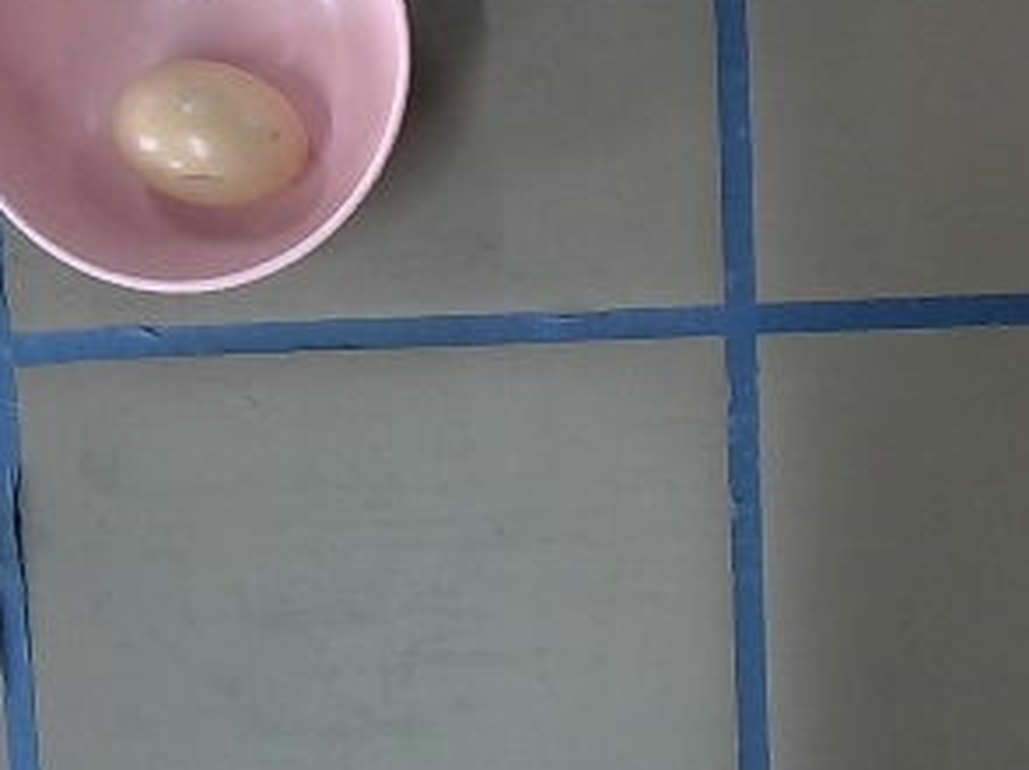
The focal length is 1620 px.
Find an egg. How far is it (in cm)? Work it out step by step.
Location: (215, 141)
Opposite edges: (113, 133), (302, 133)
Size in pixels = 302 - 113 = 189 px
Real size ~ 5.8 cm
Depth = focal length * real size / size in pixels = 1620 * 5.8 / 189 = 49.7 cm
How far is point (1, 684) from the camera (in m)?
0.534
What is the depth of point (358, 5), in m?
0.481
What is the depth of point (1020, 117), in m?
0.499
